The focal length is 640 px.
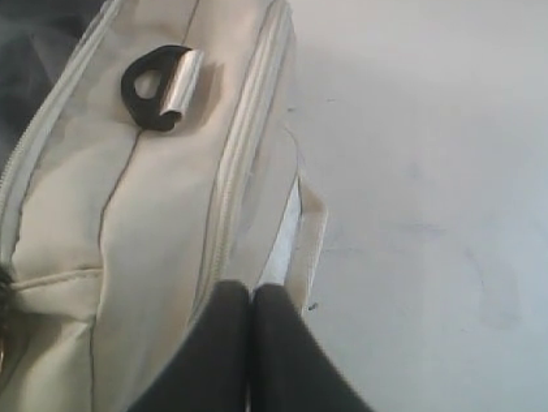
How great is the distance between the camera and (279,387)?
84 millimetres

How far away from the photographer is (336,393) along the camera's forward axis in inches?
3.30

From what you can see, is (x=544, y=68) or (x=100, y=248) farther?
(x=544, y=68)

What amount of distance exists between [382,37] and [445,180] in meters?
0.170

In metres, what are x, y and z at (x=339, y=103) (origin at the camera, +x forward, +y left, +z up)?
(0.540, -0.055, 0.086)

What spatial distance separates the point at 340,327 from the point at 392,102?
0.218m

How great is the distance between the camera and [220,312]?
4.05 inches

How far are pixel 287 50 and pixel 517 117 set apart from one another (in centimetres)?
31.9

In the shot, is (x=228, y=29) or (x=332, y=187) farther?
(x=332, y=187)

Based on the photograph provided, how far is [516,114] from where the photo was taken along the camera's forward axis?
1.833 feet

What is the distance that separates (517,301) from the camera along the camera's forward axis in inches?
17.70

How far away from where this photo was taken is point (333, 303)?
16.95 inches

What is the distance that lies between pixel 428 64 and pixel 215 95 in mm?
351

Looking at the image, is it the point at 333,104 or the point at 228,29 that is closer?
the point at 228,29

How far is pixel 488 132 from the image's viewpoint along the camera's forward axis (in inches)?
21.33

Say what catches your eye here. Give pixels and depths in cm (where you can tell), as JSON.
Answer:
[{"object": "pale strap", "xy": [307, 235], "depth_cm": 42.4}, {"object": "black D-ring", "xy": [155, 86]}, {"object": "table", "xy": [462, 136], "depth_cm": 53.5}]

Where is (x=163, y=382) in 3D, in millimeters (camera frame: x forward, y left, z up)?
(83, 14, -22)

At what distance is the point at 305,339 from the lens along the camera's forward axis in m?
0.095
